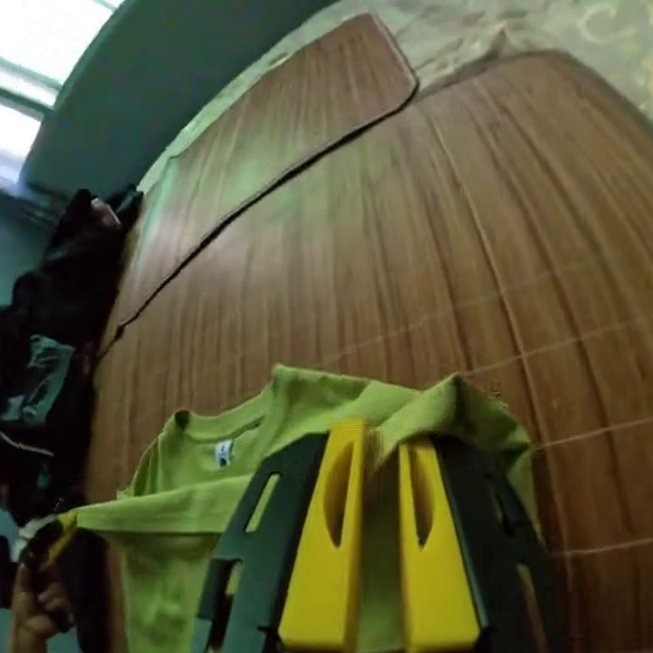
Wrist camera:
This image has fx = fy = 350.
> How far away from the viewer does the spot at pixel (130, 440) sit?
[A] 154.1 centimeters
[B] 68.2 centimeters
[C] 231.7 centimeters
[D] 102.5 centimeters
B
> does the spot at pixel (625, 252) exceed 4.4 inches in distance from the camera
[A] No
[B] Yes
B
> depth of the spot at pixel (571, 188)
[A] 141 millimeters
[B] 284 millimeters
B
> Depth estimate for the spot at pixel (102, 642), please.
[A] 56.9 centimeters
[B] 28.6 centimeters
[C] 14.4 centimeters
A
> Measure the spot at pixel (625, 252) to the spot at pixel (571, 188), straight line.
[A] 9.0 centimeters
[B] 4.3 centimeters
A
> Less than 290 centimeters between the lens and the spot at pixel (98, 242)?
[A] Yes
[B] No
A
